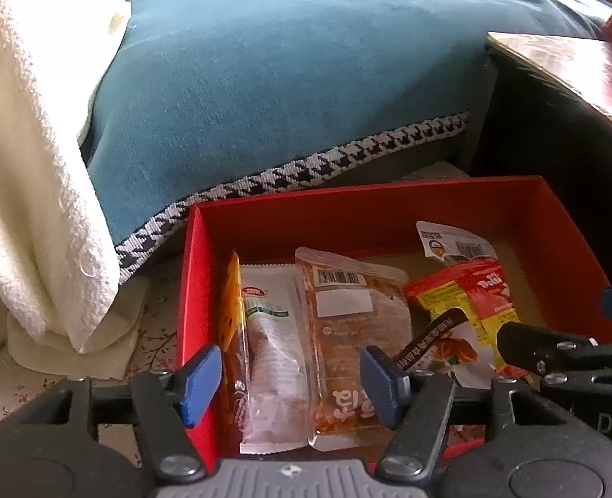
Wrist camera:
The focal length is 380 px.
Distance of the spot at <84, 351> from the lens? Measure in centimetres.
22.4
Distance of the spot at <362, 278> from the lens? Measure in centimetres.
25.8
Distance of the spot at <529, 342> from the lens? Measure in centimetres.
13.2
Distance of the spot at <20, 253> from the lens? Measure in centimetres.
18.0
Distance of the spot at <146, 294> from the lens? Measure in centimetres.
27.9
